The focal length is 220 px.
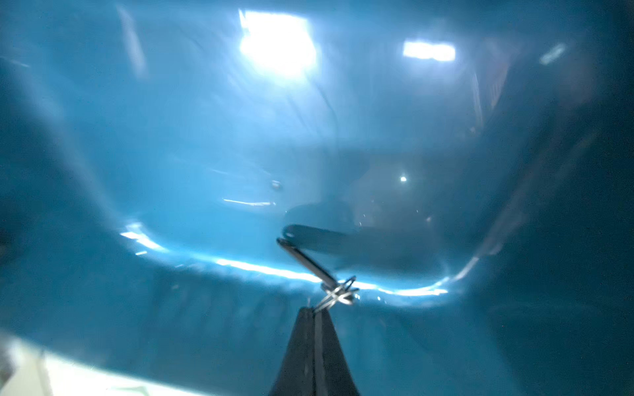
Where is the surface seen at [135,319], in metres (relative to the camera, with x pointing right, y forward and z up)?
(-0.093, 0.117, -0.060)

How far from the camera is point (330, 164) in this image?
9.3 centimetres

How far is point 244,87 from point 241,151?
2.4 cm

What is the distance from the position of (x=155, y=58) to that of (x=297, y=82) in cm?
5.2

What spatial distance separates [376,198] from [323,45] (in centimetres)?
5.9

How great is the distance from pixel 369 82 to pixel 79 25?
102 millimetres

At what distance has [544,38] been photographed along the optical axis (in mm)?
65

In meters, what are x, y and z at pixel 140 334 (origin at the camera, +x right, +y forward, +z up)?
(-0.089, 0.115, -0.067)

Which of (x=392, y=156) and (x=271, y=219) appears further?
(x=271, y=219)

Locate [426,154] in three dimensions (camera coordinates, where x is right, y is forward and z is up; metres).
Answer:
(0.045, 0.088, 0.015)

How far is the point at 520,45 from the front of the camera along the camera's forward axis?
0.220 ft

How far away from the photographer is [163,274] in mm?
132

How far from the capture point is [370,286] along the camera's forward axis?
0.461 feet

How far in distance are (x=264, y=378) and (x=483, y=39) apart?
15.6cm

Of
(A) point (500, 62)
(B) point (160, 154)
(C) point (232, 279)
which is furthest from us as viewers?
(C) point (232, 279)

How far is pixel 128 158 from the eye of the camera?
0.342 feet

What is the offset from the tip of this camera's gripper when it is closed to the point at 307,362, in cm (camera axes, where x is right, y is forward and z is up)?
(-0.2, -2.9, 0.5)

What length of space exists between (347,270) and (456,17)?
11.6 centimetres

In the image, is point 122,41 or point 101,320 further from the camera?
point 101,320

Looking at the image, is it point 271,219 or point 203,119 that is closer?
point 203,119

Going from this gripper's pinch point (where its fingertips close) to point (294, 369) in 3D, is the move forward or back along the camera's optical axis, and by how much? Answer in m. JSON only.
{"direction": "back", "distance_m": 0.032}

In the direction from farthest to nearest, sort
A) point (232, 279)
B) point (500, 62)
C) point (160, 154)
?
1. point (232, 279)
2. point (160, 154)
3. point (500, 62)

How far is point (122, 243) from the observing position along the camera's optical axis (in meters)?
0.13

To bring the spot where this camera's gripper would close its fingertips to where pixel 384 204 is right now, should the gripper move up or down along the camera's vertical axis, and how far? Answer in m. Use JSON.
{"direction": "up", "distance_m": 0.047}

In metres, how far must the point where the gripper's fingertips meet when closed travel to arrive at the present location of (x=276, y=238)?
0.04

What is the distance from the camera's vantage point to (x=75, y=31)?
77 millimetres

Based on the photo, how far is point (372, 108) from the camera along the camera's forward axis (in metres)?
0.08
